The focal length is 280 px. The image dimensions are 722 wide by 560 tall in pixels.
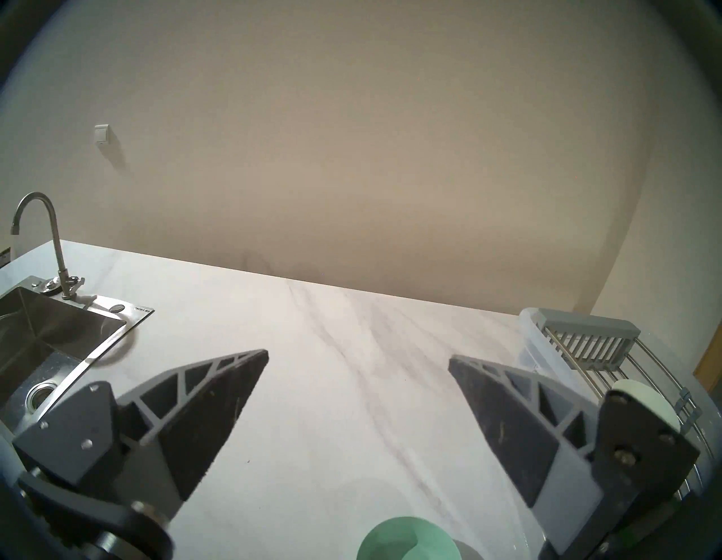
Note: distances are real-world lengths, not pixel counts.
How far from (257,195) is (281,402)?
795 mm

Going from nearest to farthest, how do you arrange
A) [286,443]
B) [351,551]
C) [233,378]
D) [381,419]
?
[233,378] → [351,551] → [286,443] → [381,419]

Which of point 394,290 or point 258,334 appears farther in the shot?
point 394,290

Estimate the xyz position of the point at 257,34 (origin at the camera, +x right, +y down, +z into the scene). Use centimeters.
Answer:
(-33.2, -80.2, 76.0)

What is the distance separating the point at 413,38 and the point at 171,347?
3.572ft

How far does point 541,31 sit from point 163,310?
142.5 cm

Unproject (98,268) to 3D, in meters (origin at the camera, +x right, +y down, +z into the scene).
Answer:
(-0.803, -0.032, 0.721)

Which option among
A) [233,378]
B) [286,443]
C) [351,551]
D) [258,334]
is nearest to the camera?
[233,378]

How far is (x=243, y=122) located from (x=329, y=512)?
3.552 ft

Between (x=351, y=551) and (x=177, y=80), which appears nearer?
(x=351, y=551)

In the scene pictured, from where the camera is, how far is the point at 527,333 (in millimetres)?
363

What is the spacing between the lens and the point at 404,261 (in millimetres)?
1099

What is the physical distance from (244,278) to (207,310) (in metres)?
0.185

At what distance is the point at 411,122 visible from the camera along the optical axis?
885 millimetres

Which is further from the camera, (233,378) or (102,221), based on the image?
(102,221)

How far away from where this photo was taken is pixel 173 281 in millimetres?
734

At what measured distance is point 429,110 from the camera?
0.867 metres

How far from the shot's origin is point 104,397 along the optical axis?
0.170 ft

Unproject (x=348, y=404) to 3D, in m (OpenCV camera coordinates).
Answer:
(-0.018, 0.221, 0.474)

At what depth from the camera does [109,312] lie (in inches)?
22.02

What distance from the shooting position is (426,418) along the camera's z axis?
18.42 inches

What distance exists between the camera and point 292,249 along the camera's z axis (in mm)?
1090

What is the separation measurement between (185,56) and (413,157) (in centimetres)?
88.4
